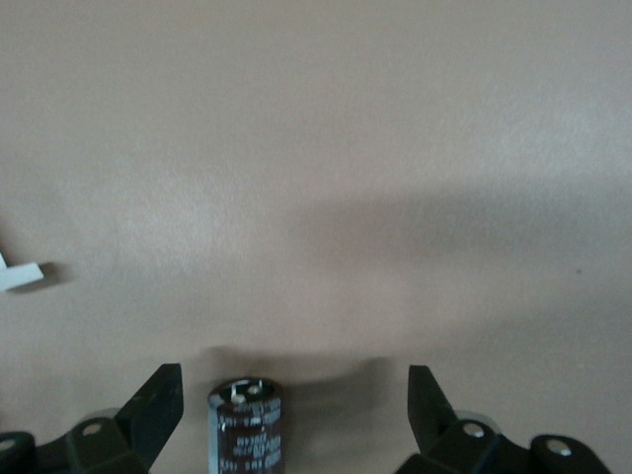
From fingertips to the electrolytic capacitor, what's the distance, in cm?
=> 3.2 centimetres
